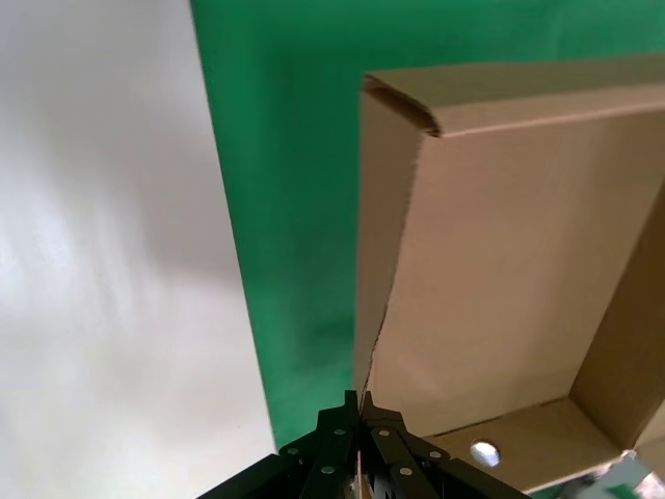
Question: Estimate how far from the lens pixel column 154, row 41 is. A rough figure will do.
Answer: Roughly 21 centimeters from the viewpoint.

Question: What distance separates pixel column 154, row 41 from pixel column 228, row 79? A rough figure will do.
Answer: 4 centimeters or so.

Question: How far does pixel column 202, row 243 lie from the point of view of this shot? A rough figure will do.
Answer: About 25 centimeters.

